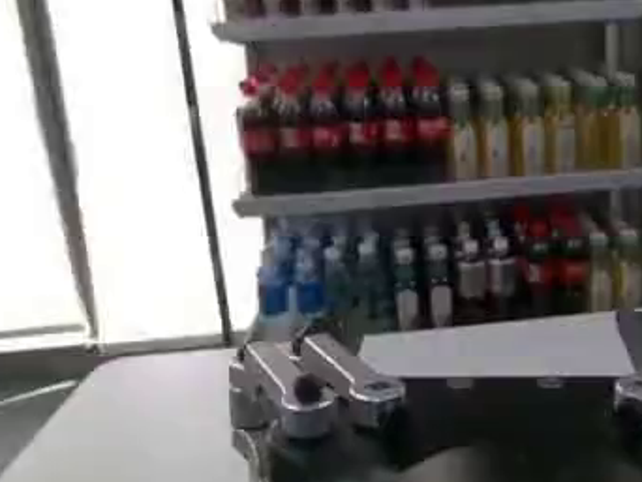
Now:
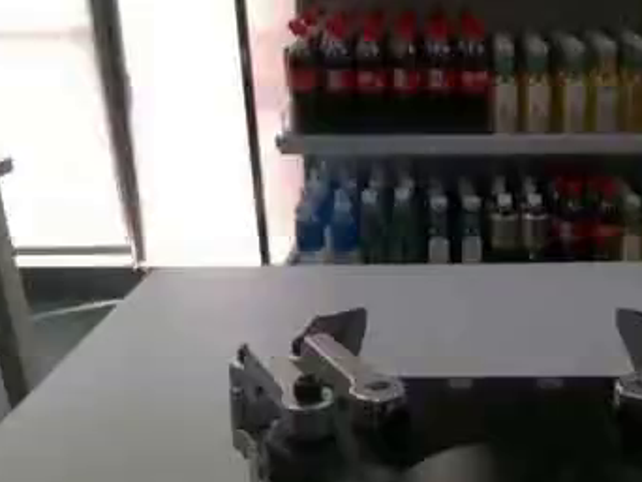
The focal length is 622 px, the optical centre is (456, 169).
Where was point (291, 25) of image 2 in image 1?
[242, 85]
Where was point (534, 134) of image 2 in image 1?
[495, 178]
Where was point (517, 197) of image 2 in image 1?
[483, 243]
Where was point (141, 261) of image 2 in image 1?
[95, 339]
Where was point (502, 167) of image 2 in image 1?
[465, 214]
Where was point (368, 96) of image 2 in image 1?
[325, 152]
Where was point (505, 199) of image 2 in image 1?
[472, 246]
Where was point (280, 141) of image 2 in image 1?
[237, 205]
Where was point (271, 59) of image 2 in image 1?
[224, 118]
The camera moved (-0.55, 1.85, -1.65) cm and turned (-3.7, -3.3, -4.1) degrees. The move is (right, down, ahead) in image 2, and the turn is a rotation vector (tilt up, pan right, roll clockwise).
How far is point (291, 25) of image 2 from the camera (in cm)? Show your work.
In image 1: (242, 85)
Lens distortion: small
With the camera's turn undone = (242, 85) rotated by (3.7, 3.3, 4.1) degrees = (287, 32)
Shift in y = 32 - 25 = 7 px, too small to triangulate
Depth by eye ~ 132.3 cm
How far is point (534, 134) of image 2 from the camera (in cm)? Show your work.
In image 1: (495, 178)
Lens distortion: small
With the camera's turn undone = (495, 178) rotated by (3.7, 3.3, 4.1) degrees = (532, 142)
Shift in y = 142 - 134 = 8 px, too small to triangulate
Depth by eye ~ 134.2 cm
